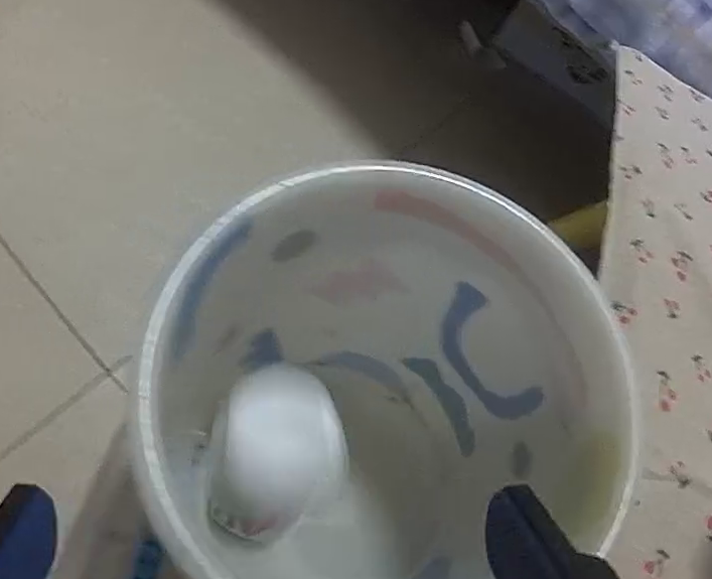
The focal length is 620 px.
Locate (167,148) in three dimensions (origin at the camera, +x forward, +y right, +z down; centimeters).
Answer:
(58.6, -18.4, -14.2)

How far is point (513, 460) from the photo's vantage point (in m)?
0.289

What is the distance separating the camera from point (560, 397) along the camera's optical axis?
10.03 inches

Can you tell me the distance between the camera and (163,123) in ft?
1.962

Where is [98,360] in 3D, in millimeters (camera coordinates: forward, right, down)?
(469, -208, 57)

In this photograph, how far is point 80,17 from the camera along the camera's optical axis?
2.054 feet

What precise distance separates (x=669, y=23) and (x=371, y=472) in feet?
1.438

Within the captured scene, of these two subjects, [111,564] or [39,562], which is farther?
[111,564]

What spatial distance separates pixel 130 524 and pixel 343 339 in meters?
0.163

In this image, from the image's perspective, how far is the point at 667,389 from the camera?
0.251 metres

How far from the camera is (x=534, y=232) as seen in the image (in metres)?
0.245

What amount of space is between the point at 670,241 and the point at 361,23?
61.0cm

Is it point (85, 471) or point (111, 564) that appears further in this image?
point (85, 471)

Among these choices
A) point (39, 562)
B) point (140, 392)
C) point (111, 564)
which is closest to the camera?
point (39, 562)

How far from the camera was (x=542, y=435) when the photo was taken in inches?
10.52

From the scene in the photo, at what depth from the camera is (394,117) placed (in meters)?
0.724

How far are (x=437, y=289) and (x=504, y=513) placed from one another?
0.199 m

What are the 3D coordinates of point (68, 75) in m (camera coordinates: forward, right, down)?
(0.584, -0.298, -0.235)

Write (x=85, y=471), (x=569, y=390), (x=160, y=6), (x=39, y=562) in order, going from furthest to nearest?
(x=160, y=6), (x=85, y=471), (x=569, y=390), (x=39, y=562)

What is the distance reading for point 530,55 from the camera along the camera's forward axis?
0.868 meters

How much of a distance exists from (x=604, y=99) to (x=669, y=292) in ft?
2.327

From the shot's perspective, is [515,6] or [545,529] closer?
[545,529]

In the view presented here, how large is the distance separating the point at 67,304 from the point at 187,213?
14.3 cm
